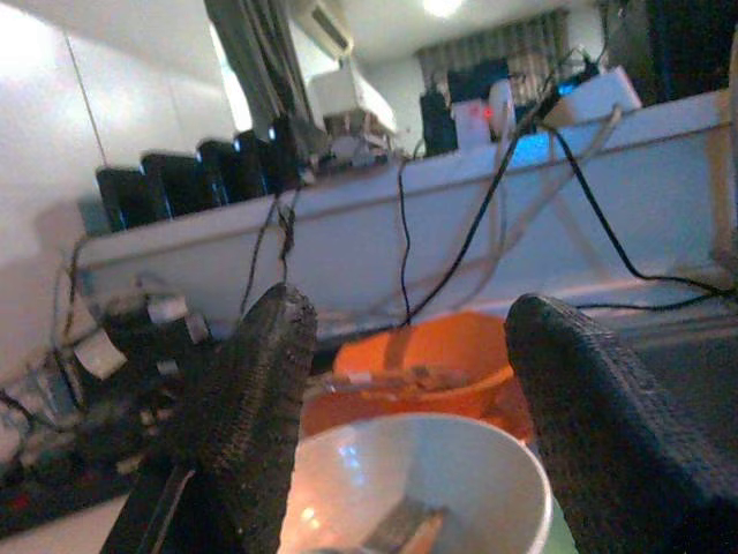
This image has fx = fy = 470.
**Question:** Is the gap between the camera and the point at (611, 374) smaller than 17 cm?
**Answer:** yes

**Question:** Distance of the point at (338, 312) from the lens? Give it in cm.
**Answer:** about 63.3 cm

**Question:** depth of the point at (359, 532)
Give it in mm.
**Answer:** about 258 mm

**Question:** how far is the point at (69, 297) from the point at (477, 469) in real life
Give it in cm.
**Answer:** about 67.2 cm

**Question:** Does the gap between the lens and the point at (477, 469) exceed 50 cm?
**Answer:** no

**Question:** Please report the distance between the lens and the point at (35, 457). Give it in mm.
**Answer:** about 439 mm

